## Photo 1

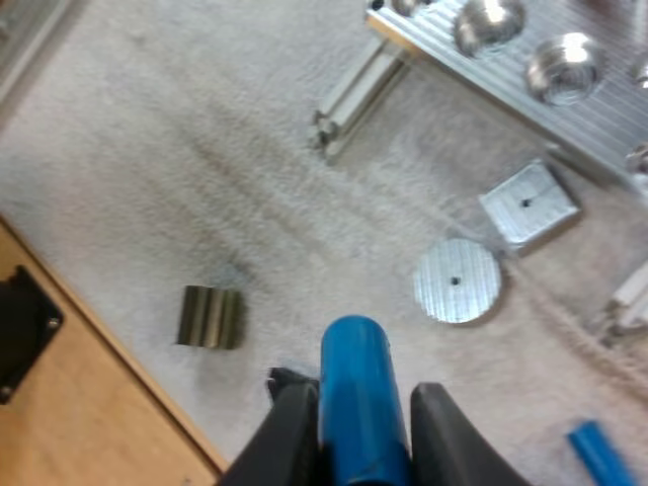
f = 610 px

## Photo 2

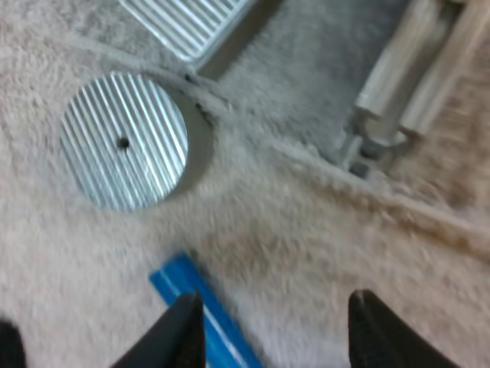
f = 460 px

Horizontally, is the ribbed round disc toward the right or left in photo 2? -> Left.
